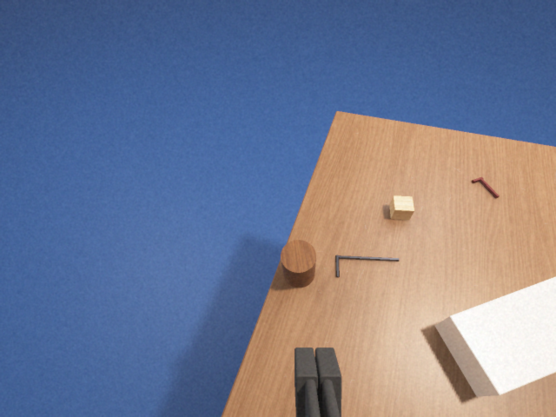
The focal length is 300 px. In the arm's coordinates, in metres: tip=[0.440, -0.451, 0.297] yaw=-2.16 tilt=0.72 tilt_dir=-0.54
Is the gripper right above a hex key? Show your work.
Hex key: pixel (360, 258)
Spot straight below the gripper: (308, 391)
Offset right in the image ≈ 0.076 m
Offset up in the image ≈ 0.148 m
Image right, in the arm's axes = (cos(yaw), sin(yaw)) = (cos(-2.16), sin(-2.16)) = (-0.556, -0.831)
Image up, in the arm's axes = (-sin(yaw), cos(yaw)) = (0.831, -0.556)
Move = offset right × image right + offset up × image up = 0.076 × (-0.556, -0.831) + 0.148 × (0.831, -0.556) = (0.081, -0.145) m
Target = tip + move = (0.440, -0.451) + (0.081, -0.145) = (0.521, -0.596) m
Length of the move = √(0.081² + (-0.145)²) = 0.166 m
Lined up (within 0.02 m)? 0.166 ≥ 0.02, so no
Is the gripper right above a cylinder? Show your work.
Cylinder: pixel (298, 263)
Spot straight below the gripper: (308, 391)
Offset right in the image ≈ -0.005 m
Offset up in the image ≈ 0.123 m
Image right, in the arm's axes = (cos(yaw), sin(yaw)) = (cos(-2.16), sin(-2.16)) = (-0.556, -0.831)
Image up, in the arm's axes = (-sin(yaw), cos(yaw)) = (0.831, -0.556)
Move = offset right × image right + offset up × image up = -0.005 × (-0.556, -0.831) + 0.123 × (0.831, -0.556) = (0.105, -0.064) m
Target = tip + move = (0.440, -0.451) + (0.105, -0.064) = (0.545, -0.515) m
Length of the move = √(0.105² + (-0.064)²) = 0.123 m
Lined up (within 0.02 m)? 0.123 ≥ 0.02, so no
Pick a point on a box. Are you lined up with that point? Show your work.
Box: pixel (505, 340)
Spot straight below the gripper: (308, 391)
Offset right in the image ≈ 0.192 m
Offset up in the image ≈ 0.040 m
Image right, in the arm's axes = (cos(yaw), sin(yaw)) = (cos(-2.16), sin(-2.16)) = (-0.556, -0.831)
Image up, in the arm's axes = (-sin(yaw), cos(yaw)) = (0.831, -0.556)
Move = offset right × image right + offset up × image up = 0.192 × (-0.556, -0.831) + 0.040 × (0.831, -0.556) = (-0.074, -0.182) m
Target = tip + move = (0.440, -0.451) + (-0.074, -0.182) = (0.366, -0.633) m
Length of the move = √((-0.074)² + (-0.182)²) = 0.196 m
Lined up (within 0.02 m)? 0.196 ≥ 0.02, so no
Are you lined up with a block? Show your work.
Block: pixel (401, 208)
Spot straight below the gripper: (308, 391)
Offset right in the image ≈ 0.138 m
Offset up in the image ≈ 0.210 m
Image right, in the arm's axes = (cos(yaw), sin(yaw)) = (cos(-2.16), sin(-2.16)) = (-0.556, -0.831)
Image up, in the arm's axes = (-sin(yaw), cos(yaw)) = (0.831, -0.556)
Move = offset right × image right + offset up × image up = 0.138 × (-0.556, -0.831) + 0.210 × (0.831, -0.556) = (0.098, -0.231) m
Target = tip + move = (0.440, -0.451) + (0.098, -0.231) = (0.538, -0.682) m
Length of the move = √(0.098² + (-0.231)²) = 0.251 m
Lined up (within 0.02 m)? 0.251 ≥ 0.02, so no
